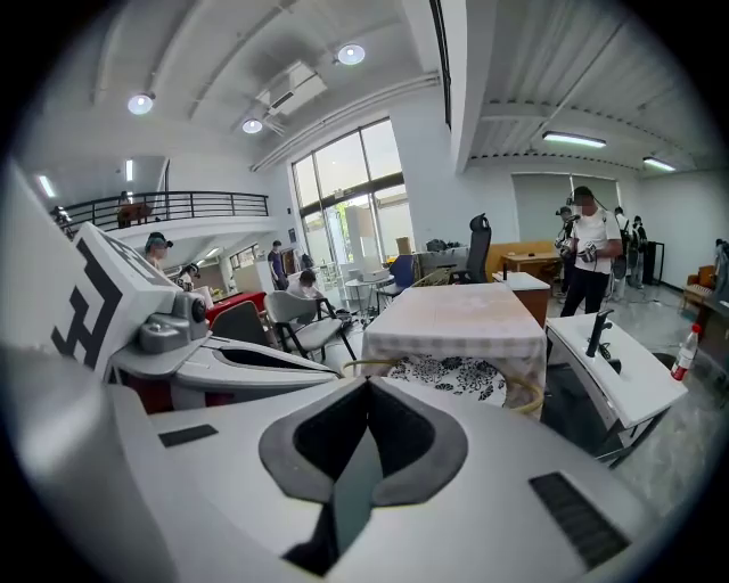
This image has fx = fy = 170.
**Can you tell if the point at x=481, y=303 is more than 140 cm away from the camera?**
No

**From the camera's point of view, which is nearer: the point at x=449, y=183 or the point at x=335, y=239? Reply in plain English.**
the point at x=449, y=183

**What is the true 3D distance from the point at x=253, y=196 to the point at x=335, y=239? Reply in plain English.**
About 322 cm.

